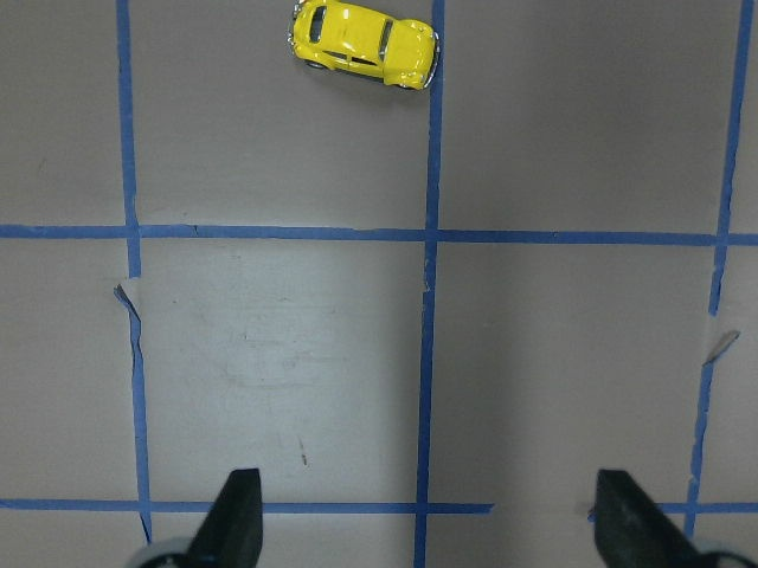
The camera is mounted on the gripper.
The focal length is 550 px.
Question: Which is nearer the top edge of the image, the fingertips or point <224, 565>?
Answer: The fingertips

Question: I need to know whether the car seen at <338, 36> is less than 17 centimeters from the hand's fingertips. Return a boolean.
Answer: False

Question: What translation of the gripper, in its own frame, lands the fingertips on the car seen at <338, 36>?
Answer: Left 4.5 centimeters, up 21.4 centimeters, forward 26.3 centimeters

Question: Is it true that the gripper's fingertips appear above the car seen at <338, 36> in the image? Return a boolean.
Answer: False

